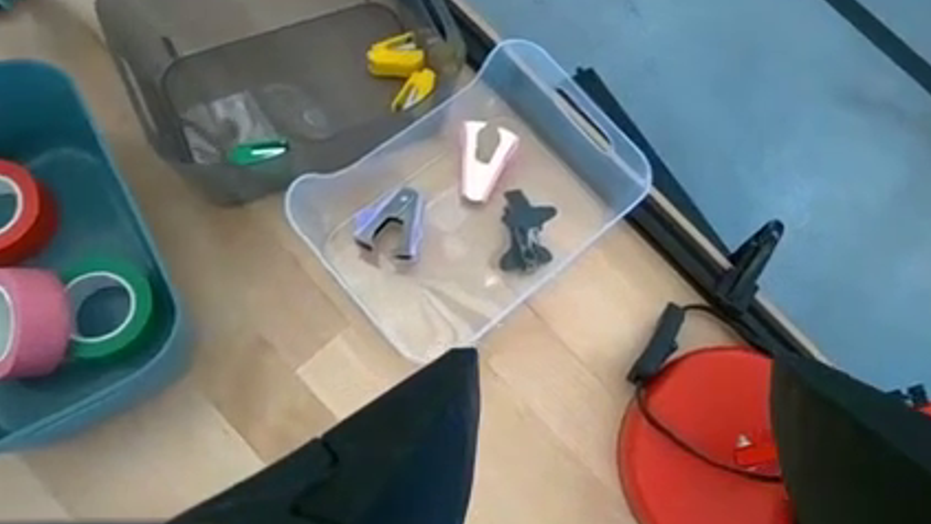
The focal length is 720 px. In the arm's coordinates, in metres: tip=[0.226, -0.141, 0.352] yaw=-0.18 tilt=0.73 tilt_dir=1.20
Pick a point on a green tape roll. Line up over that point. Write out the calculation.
Green tape roll: pixel (100, 274)
Going straight down, the gripper lands at: (482, 488)
Gap right in the image ≈ -0.236 m
Gap up in the image ≈ 0.117 m
Image right, in the arm's axes = (cos(yaw), sin(yaw)) = (cos(-0.18), sin(-0.18)) = (0.984, -0.179)
Image up, in the arm's axes = (-sin(yaw), cos(yaw)) = (0.179, 0.984)
Move = gap right × image right + gap up × image up = -0.236 × (0.984, -0.179) + 0.117 × (0.179, 0.984) = (-0.211, 0.157) m
New position = tip + move = (0.226, -0.141) + (-0.211, 0.157) = (0.015, 0.016) m
Length of the move = √((-0.211)² + 0.157²) = 0.263 m
Lined up before moving (within 0.02 m)? 0.263 ≥ 0.02, so no
